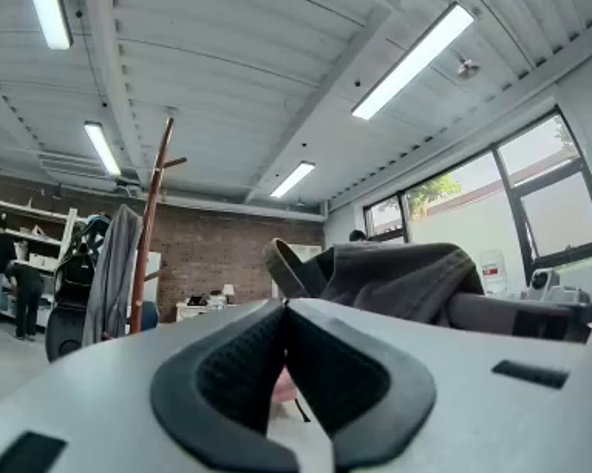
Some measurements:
The grey garment at (112, 266) or the surface at (102, 192): which one is farther away from the camera?
a: the grey garment at (112, 266)
b: the surface at (102, 192)
-> b
Please tell me the depth of the surface at (195, 153) as seen from the camera.
a: 293 cm
b: 141 cm
-> a
For this image, determine the depth of the surface at (500, 206).
a: 77 cm
b: 163 cm
c: 238 cm
d: 112 cm
-> c
Checking: how far is the surface at (311, 149) from my camera right now?
a: 289 cm
b: 173 cm
c: 482 cm
d: 104 cm
-> a
